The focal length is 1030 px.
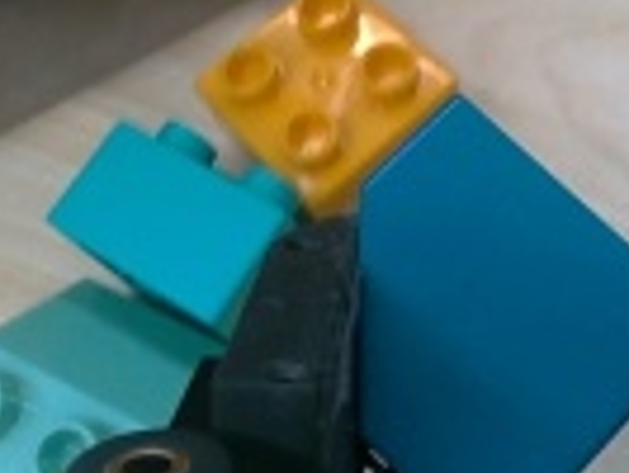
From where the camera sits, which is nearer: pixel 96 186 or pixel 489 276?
pixel 489 276

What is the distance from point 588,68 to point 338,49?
0.04m

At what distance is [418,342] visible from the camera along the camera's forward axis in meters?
0.09

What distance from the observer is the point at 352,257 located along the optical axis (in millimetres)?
92

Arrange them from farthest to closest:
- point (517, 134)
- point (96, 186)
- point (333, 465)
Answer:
point (517, 134) → point (96, 186) → point (333, 465)

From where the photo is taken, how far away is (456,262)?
0.09 m

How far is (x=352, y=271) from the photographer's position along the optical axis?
90mm

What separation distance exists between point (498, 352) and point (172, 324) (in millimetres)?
83

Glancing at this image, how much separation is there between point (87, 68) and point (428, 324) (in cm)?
11.7

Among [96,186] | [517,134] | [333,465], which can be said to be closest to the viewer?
[333,465]

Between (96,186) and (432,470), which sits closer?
(432,470)

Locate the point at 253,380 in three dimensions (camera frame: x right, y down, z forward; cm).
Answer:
(-0.4, 1.0, 7.3)

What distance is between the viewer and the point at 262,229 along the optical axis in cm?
14.7

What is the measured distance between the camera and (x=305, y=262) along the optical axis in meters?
0.09

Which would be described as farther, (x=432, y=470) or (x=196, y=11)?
(x=196, y=11)

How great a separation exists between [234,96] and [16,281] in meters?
0.06

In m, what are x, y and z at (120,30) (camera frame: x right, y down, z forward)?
(-0.033, -0.036, 0.186)

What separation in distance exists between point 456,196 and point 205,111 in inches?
4.16

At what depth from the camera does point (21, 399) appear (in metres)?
0.15

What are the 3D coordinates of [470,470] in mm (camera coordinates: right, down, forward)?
(14, 20, 88)

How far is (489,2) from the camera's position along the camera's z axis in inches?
7.37

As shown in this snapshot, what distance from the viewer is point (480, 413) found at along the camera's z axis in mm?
89
